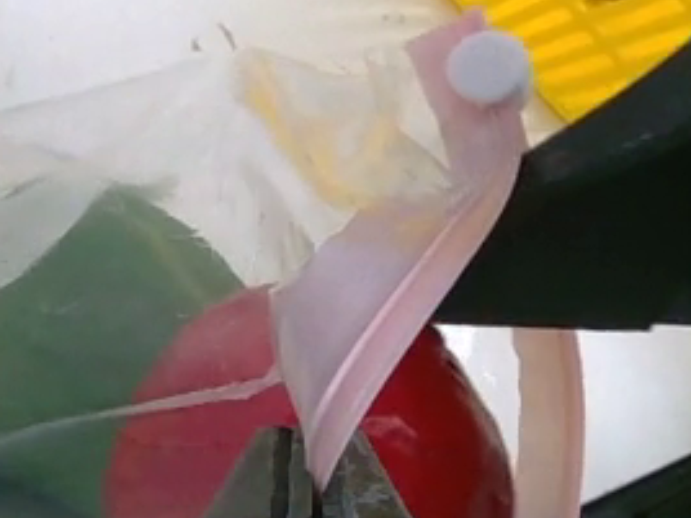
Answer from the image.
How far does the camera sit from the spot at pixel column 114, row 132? The camera sees the spot at pixel column 114, row 132 at a depth of 0.400 metres.
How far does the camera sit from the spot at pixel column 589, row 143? The camera sees the spot at pixel column 589, row 143 at a depth of 0.180 metres.
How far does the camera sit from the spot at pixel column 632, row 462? The camera sees the spot at pixel column 632, row 462 at a depth of 0.540 metres.
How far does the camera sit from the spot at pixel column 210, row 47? The camera sees the spot at pixel column 210, row 47 at a depth of 0.444 metres.
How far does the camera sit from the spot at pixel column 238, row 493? The camera sees the spot at pixel column 238, row 493 at a depth of 0.115 metres.
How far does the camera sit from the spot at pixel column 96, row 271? The camera sees the spot at pixel column 96, row 271 at a depth of 0.283 metres.
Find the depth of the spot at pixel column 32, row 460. The camera sees the spot at pixel column 32, row 460 at a depth of 0.255 metres.
